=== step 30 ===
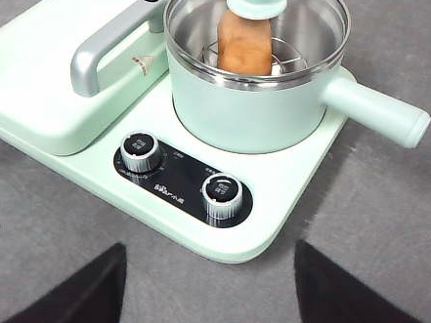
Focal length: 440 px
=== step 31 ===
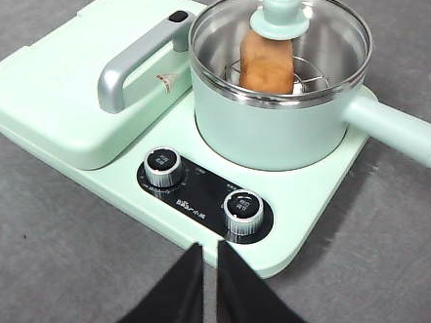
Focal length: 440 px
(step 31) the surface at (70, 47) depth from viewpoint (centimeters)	47.4
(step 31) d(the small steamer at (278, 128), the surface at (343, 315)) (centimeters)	16.7
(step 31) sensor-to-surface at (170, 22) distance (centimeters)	43.5
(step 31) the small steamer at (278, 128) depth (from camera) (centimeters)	36.0
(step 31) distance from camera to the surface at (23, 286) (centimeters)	39.8
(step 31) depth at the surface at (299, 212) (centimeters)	37.6
